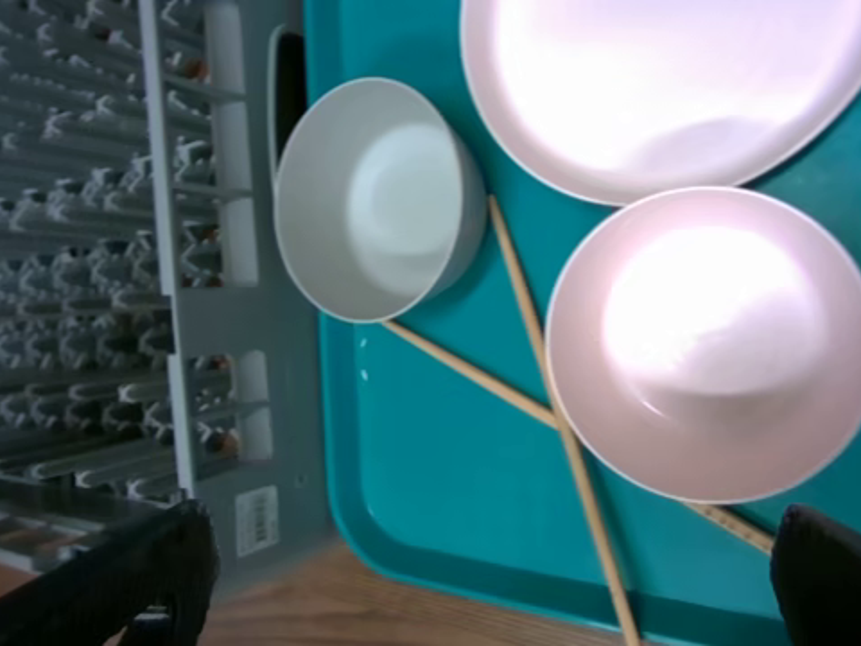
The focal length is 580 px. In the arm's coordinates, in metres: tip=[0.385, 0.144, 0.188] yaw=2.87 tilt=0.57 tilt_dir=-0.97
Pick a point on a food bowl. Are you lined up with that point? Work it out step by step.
Food bowl: pixel (714, 343)
Going straight down, the gripper lands at: (678, 371)
Error right in the image ~ 0.015 m
Error up in the image ~ 0.013 m
Image right, in the arm's axes = (cos(yaw), sin(yaw)) = (cos(2.87), sin(2.87)) = (-0.963, 0.268)
Image up, in the arm's axes = (-sin(yaw), cos(yaw)) = (-0.268, -0.963)
Move = error right * image right + error up * image up = 0.015 * (-0.963, 0.268) + 0.013 * (-0.268, -0.963) = (-0.018, -0.008) m
Goal = tip + move = (0.385, 0.144) + (-0.018, -0.008) = (0.367, 0.136) m
Distance to move = sqrt((-0.018)**2 + (-0.008)**2) = 0.01970 m
Lined up (within 0.02 m)? 0.01970 < 0.02, so yes
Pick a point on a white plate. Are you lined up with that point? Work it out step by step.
White plate: pixel (646, 97)
Going straight down, the gripper lands at: (678, 371)
Error right in the image ~ -0.018 m
Error up in the image ~ 0.124 m
Image right, in the arm's axes = (cos(yaw), sin(yaw)) = (cos(2.87), sin(2.87)) = (-0.963, 0.268)
Image up, in the arm's axes = (-sin(yaw), cos(yaw)) = (-0.268, -0.963)
Move = error right * image right + error up * image up = -0.018 * (-0.963, 0.268) + 0.124 * (-0.268, -0.963) = (-0.016, -0.124) m
Goal = tip + move = (0.385, 0.144) + (-0.016, -0.124) = (0.369, 0.020) m
Distance to move = sqrt((-0.016)**2 + (-0.124)**2) = 0.125 m
Lined up (within 0.02 m)? 0.125 >= 0.02, so no
